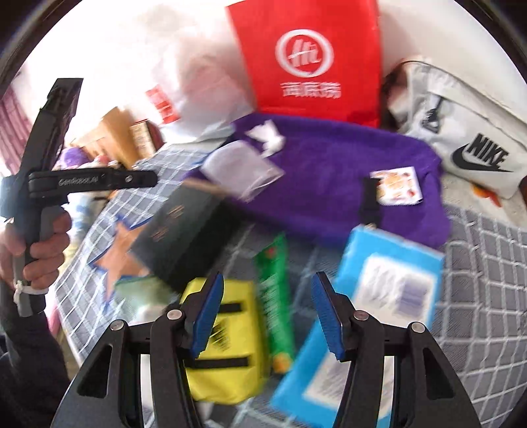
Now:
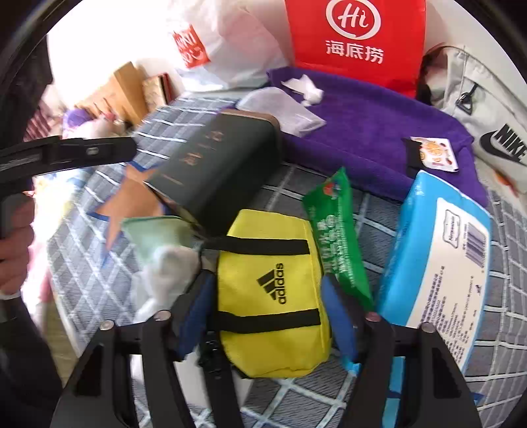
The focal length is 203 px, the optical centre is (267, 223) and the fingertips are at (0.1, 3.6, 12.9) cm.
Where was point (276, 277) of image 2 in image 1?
[221, 330]
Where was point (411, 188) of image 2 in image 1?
[346, 245]
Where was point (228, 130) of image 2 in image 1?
[186, 204]
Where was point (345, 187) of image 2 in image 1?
[281, 252]
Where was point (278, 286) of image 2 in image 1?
[220, 337]
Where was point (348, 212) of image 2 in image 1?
[283, 274]
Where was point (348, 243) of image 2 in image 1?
[279, 303]
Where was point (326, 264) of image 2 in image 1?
[264, 319]
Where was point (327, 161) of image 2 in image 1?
[275, 222]
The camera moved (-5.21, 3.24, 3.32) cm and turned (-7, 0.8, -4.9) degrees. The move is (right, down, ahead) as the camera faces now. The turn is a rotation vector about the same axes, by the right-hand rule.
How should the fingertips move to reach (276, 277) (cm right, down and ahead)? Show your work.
In image 1: (221, 330)
Lens distortion: too large to triangulate
Depth by eye ≈ 12.1 cm
Right of the camera = (x - centre x) * depth / focal length = (276 - 267) * 12.1 / 203 = 0.5 cm
Down from the camera = (y - centre y) * depth / focal length = (277 - 223) * 12.1 / 203 = 3.2 cm
Offset = (right, down, depth) - fingertips = (0.5, 3.2, 12.1) - (0.1, 3.6, 12.9) = (0.4, -0.4, -0.8) cm
Would closing now pinch that exact spot? yes
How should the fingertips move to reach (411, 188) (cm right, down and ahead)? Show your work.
In image 1: (346, 245)
Lens distortion: too large to triangulate
Depth by eye ≈ 14.1 cm
Right of the camera ≈ 12.4 cm
Down from the camera ≈ -3.1 cm
Offset = (right, down, depth) - fingertips = (12.4, -3.1, 14.1) - (0.1, 3.6, 12.9) = (12.3, -6.7, 1.2) cm
Would closing now pinch that exact spot? no
